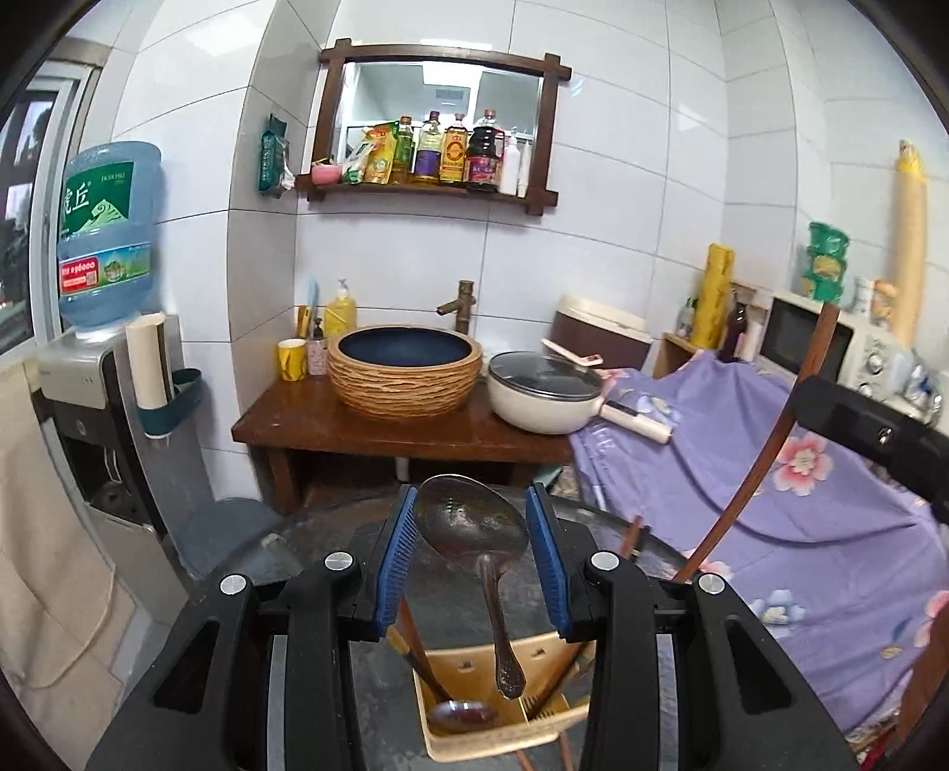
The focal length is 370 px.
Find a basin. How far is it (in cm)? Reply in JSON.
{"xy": [405, 371], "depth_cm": 72.2}
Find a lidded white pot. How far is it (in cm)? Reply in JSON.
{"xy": [543, 395], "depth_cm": 75.7}
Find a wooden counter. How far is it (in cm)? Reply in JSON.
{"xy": [333, 427], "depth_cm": 76.8}
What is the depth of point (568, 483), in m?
0.81
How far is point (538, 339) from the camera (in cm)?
117.5
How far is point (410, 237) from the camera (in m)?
1.00
